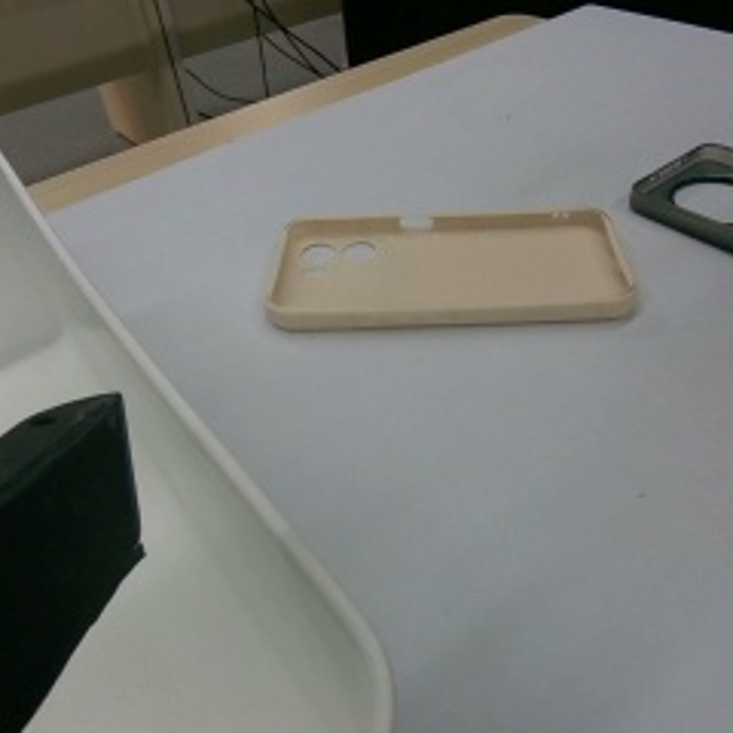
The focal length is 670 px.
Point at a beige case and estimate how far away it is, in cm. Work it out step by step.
Pixel: (517, 267)
Endpoints: (271, 276), (629, 262)
Span in the image = √((629 - 271)² + (276 - 262)²) = 358 px
Physical span ≈ 17.1 cm
Depth = focal length × physical span / span in the image = 670 × 17.1 / 358 = 32.0 cm
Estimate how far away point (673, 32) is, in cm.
56.5
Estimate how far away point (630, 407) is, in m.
0.256
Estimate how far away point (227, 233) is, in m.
0.365
